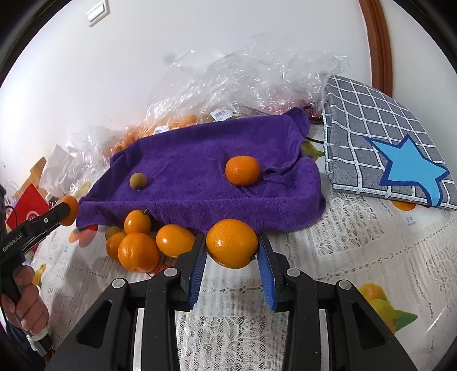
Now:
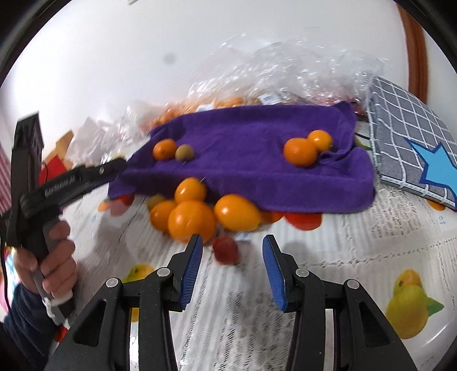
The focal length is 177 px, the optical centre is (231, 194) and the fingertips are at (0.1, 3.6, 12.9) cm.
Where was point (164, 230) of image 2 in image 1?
[119, 260]
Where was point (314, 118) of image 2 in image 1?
[264, 129]
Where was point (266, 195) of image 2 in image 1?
[202, 221]
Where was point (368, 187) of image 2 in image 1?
[309, 203]
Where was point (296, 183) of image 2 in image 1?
[229, 208]
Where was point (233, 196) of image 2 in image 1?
[170, 226]
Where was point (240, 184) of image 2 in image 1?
[178, 213]
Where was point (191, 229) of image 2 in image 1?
[135, 260]
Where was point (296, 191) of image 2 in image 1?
[232, 215]
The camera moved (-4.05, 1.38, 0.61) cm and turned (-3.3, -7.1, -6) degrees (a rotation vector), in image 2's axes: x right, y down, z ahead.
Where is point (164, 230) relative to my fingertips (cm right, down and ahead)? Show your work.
In image 1: (119, 260)
Lens distortion: too large to triangulate
Estimated depth ≈ 16.7 cm
Right of the camera ≈ -6.7 cm
Down from the camera ≈ 3.7 cm
Offset = (right, down, depth) - fingertips = (-6.7, 3.7, 16.7) - (0.1, 3.6, 12.9) = (-6.8, 0.1, 3.8) cm
Would closing now pinch that exact spot? no
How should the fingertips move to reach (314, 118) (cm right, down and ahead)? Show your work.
In image 1: (264, 129)
Lens distortion: too large to triangulate
Estimated depth ≈ 25.9 cm
Right of the camera ≈ 14.4 cm
Down from the camera ≈ -13.1 cm
Offset = (right, down, depth) - fingertips = (14.4, -13.1, 25.9) - (0.1, 3.6, 12.9) = (14.3, -16.7, 13.0) cm
Would closing now pinch that exact spot? no
